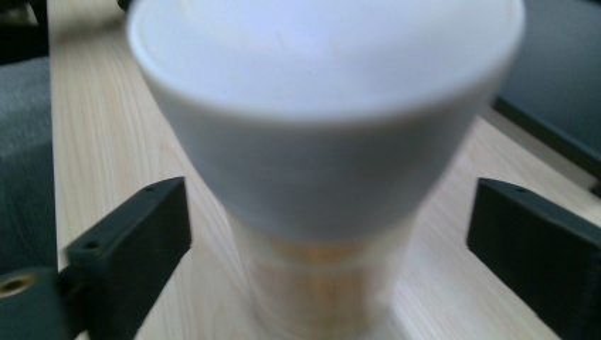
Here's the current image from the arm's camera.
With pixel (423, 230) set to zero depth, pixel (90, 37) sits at 5.6 in.
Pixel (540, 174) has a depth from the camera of 7.0 in.
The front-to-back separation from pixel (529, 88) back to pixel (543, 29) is 1.9 in.
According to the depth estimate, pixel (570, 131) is 7.3 in from the camera.
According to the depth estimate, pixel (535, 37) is 9.9 in from the camera.
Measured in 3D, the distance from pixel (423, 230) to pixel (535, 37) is 8.3 in.
